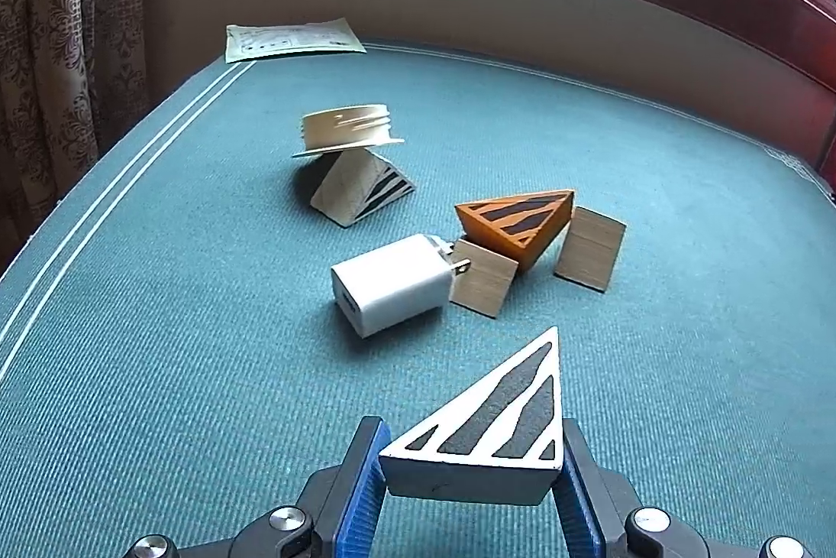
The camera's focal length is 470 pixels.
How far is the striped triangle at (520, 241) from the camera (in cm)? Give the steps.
True size: about 3.6 cm
Edges: (513, 196), (525, 270)
Size in pixels = sqrt((525 - 513)^2 + (270 - 196)^2) = 75 px
Distance = focal length * true size / size in pixels = 470 * 3.6 / 75 = 22.6 cm
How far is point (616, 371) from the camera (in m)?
0.203
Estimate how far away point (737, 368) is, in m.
0.220
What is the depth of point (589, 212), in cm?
24.1
